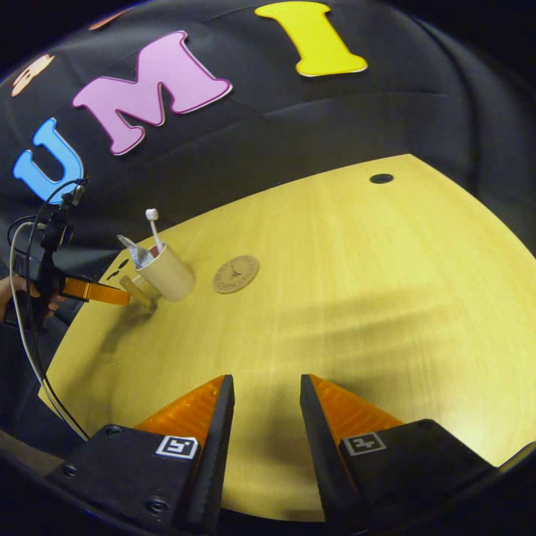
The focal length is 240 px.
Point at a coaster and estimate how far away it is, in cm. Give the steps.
Location: (234, 276)
Opposite edges: (213, 287), (257, 261)
Size in the image = √((257 - 213)² + (287 - 261)²) = 51 px
Physical size ≈ 9.3 cm
Distance = focal length × physical size / size in the image = 240 × 9.3 / 51 = 43.8 cm
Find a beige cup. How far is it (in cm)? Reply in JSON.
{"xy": [165, 272], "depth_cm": 40.8}
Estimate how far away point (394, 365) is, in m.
0.180
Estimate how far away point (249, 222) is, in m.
0.537
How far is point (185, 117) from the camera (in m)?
0.453
